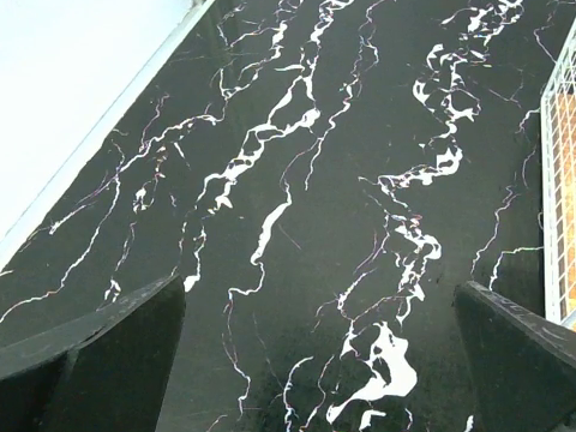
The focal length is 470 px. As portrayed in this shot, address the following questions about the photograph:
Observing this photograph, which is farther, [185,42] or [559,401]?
[185,42]

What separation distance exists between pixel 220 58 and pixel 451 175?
0.731 ft

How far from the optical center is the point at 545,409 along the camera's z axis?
0.281 feet

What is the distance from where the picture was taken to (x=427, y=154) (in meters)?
0.315

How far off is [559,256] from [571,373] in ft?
0.628

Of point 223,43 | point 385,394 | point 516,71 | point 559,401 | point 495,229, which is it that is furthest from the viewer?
point 223,43

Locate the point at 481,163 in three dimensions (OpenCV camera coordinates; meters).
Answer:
(0.130, -0.035, 0.305)

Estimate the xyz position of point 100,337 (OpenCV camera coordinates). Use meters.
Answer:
(-0.037, 0.024, 0.096)

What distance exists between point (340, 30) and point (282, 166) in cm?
16.8

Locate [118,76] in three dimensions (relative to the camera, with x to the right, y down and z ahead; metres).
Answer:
(-0.154, -0.127, 0.442)

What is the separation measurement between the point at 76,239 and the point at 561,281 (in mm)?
284

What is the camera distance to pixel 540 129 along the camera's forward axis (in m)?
0.319

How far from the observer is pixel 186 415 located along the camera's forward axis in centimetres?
22.7

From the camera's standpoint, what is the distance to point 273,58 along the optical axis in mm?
400

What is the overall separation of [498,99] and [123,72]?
330 mm

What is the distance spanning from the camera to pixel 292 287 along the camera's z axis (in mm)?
264

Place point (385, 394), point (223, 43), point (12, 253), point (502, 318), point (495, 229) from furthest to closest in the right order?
point (223, 43) → point (12, 253) → point (495, 229) → point (385, 394) → point (502, 318)

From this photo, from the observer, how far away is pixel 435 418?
21.2 cm

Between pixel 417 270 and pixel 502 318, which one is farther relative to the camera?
pixel 417 270

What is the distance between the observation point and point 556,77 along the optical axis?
0.319 metres

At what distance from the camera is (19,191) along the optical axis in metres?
0.365

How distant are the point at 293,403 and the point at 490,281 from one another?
4.97 inches

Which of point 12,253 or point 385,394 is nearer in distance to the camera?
point 385,394
